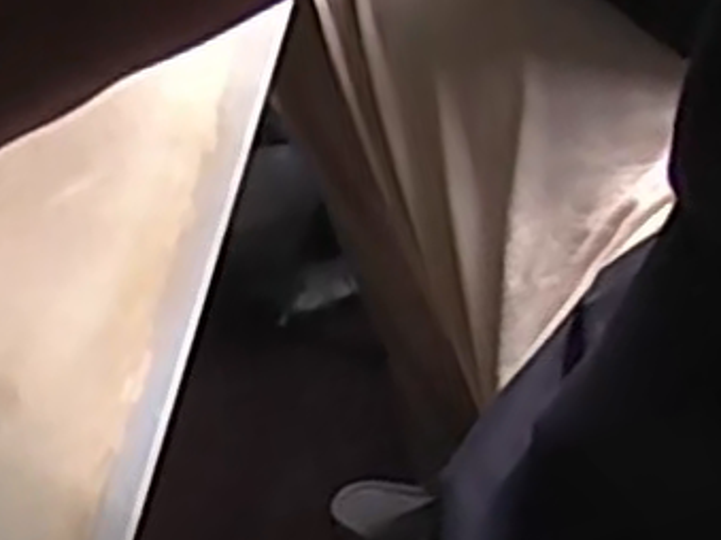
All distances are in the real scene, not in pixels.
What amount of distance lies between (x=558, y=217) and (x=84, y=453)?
0.288 m

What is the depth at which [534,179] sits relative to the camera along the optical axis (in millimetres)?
662

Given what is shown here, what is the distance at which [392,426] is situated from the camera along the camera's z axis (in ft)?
4.202

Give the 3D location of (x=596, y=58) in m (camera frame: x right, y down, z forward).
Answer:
(0.108, -0.096, 0.669)

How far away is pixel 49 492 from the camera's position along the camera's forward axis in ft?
1.450

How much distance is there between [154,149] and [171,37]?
14.5 cm

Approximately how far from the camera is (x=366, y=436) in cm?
127.2

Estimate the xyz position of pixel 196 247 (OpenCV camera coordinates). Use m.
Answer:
(-0.057, -0.008, 0.485)

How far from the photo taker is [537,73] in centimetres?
67.4

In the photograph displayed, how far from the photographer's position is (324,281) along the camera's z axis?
1.289 m

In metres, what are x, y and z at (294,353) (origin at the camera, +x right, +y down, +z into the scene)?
(-0.060, 0.077, 1.278)

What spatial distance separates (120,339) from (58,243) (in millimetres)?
42

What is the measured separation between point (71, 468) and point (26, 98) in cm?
14.4

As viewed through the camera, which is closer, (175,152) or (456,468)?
(175,152)

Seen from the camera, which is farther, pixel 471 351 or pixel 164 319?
pixel 471 351

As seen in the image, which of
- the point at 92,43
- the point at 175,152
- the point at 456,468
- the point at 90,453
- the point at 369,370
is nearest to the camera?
the point at 92,43

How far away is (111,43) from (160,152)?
0.497 ft

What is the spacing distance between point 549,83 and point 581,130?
0.028 m

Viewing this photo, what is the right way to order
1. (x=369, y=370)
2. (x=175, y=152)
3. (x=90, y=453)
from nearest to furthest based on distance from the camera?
1. (x=90, y=453)
2. (x=175, y=152)
3. (x=369, y=370)

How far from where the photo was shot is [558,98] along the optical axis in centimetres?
66.9

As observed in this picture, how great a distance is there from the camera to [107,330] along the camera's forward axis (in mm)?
463

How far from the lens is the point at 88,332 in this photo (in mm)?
460

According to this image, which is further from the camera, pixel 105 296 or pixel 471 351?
pixel 471 351
